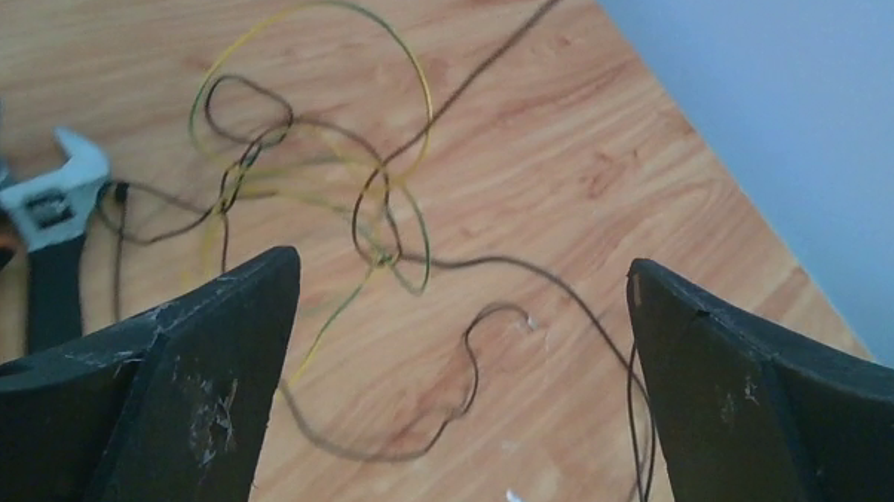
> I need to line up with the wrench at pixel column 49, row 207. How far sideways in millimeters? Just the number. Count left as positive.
197
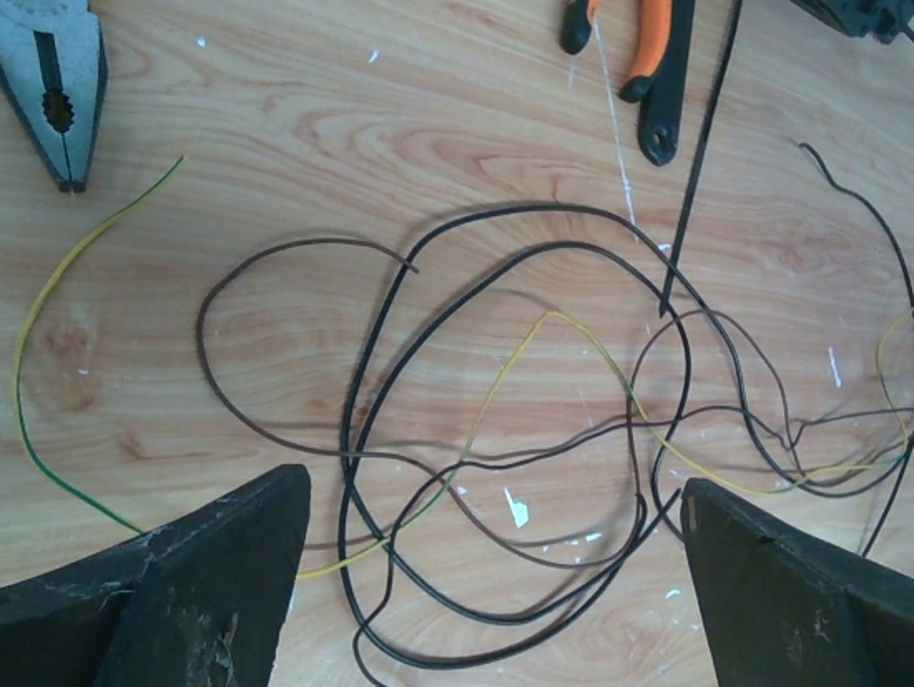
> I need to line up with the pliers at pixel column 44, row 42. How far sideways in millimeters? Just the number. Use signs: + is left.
130
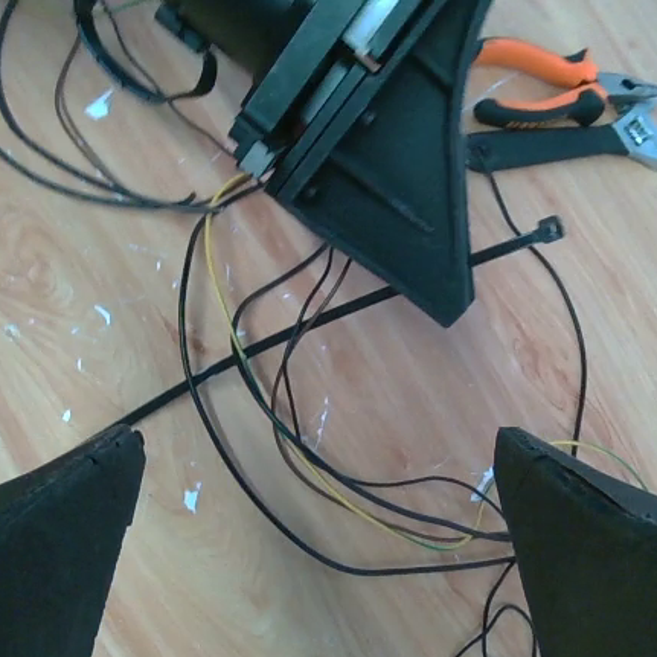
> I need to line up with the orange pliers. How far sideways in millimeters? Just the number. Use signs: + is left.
-176
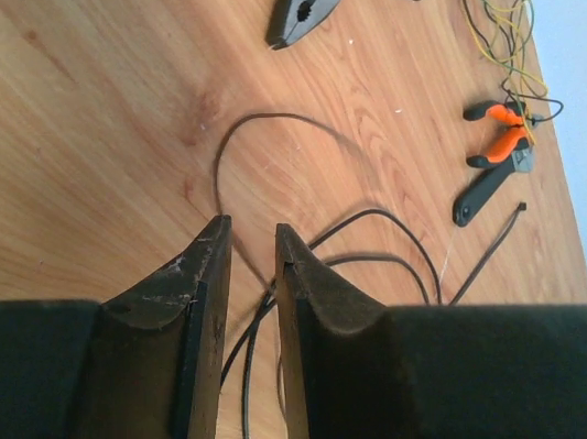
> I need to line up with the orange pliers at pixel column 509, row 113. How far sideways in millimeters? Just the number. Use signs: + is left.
-225
